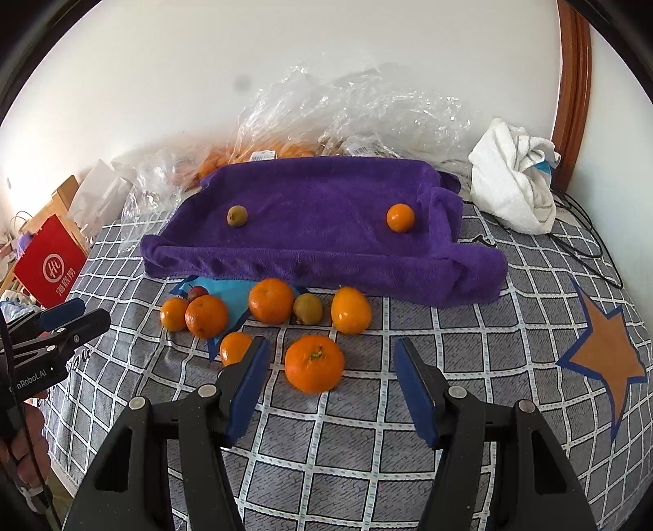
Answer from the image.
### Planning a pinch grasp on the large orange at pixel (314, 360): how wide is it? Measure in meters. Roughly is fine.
about 0.04 meters

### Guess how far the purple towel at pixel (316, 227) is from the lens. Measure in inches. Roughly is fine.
about 11 inches

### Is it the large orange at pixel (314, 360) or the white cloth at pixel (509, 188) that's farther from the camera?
the white cloth

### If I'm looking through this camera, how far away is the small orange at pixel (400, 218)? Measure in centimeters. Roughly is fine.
about 25 centimeters

